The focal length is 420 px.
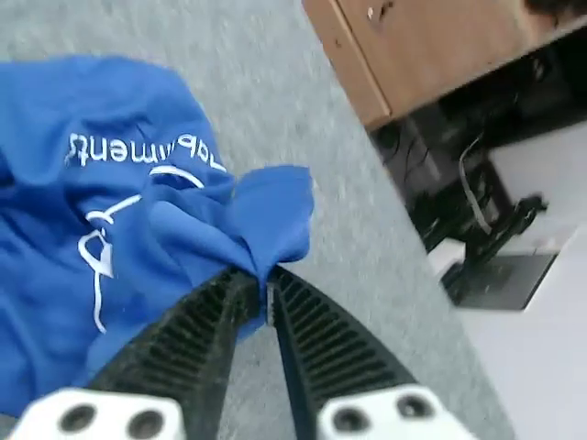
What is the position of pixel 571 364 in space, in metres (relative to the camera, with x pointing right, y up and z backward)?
(0.602, -0.316, -0.883)

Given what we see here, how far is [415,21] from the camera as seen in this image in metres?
1.092

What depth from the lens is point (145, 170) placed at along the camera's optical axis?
249 millimetres

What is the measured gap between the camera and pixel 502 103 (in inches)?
60.45

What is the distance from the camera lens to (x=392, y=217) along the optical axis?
41.8 cm

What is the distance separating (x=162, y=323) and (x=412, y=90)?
1225mm

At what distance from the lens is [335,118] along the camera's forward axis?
400mm

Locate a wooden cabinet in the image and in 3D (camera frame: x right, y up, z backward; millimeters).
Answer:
(431,47), at (375, 442, -1098)

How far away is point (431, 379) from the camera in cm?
42.5

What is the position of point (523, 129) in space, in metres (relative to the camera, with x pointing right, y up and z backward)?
(0.870, 0.319, -1.551)

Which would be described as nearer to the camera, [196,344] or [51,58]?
[196,344]

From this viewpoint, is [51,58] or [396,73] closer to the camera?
[51,58]

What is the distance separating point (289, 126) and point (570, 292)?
107.8 cm

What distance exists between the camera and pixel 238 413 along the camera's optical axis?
31.3 cm

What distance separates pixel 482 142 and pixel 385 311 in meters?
1.513

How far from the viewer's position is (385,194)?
0.416 metres

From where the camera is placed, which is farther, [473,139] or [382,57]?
[473,139]

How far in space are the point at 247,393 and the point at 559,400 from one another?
0.784 meters
